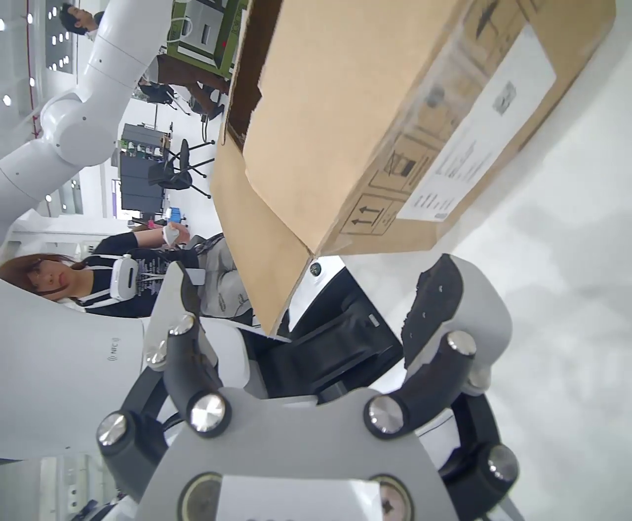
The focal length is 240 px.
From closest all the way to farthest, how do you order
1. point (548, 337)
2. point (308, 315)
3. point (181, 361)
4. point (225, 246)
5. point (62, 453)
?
point (181, 361), point (548, 337), point (62, 453), point (308, 315), point (225, 246)

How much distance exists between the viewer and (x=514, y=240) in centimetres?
19.6

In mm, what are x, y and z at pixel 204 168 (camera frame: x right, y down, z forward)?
(-1412, -1151, 3195)

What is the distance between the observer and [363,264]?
1.143ft

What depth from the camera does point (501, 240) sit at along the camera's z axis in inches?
8.08

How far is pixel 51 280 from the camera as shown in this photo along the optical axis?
723mm

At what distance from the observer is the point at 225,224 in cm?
34.8

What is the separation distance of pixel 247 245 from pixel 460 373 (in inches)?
9.75

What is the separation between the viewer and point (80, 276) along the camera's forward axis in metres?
0.802

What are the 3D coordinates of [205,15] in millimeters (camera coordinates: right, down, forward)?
(-646, -1520, 1393)

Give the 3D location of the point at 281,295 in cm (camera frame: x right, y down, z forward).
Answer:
(-2.4, 3.9, 21.6)

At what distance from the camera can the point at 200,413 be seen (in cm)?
5.6

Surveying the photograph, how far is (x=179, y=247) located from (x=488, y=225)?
1096mm

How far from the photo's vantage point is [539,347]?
7.17 inches

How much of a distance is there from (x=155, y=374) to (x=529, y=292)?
0.266 meters

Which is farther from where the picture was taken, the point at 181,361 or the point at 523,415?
the point at 523,415

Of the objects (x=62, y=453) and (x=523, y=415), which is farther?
(x=62, y=453)

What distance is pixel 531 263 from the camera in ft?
0.614

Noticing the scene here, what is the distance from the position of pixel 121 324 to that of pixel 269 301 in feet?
1.054

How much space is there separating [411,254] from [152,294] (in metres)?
0.996

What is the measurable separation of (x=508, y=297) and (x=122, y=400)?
49.0 centimetres

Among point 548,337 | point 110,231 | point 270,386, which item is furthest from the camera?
point 110,231

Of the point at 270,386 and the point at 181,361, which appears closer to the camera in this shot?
the point at 181,361
